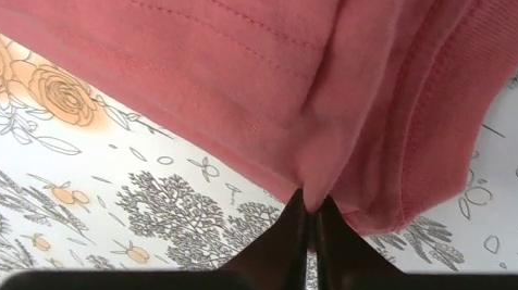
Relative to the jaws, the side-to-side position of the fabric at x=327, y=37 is 0.4 centimeters right.
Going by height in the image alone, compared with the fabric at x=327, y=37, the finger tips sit lower.
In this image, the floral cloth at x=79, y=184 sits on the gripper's left.
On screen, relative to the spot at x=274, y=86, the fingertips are lower.
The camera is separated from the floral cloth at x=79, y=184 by 19.6 centimeters.
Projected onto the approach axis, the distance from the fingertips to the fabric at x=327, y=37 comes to 0.8 centimeters.
